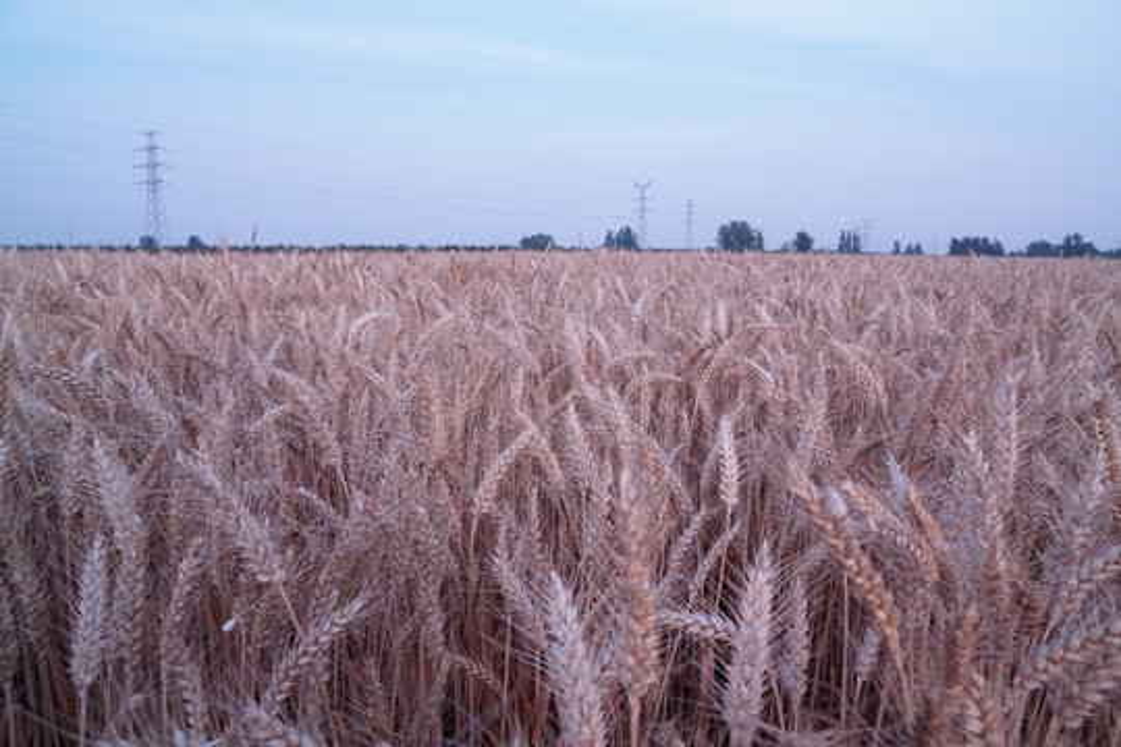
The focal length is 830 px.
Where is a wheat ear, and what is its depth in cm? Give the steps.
Position in the image: (856, 573)
Edge pixels: (791, 459), (912, 714)
Span in pixels = √((912 - 791)² + (714 - 459)²) = 282 px
Physical span ≈ 9.5 cm
Distance from the camera = focal length · physical span / span in pixels = 830 · 9.5 / 282 = 28.0 cm
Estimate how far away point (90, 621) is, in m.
0.374
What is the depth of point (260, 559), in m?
0.370
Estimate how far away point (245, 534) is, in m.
0.374
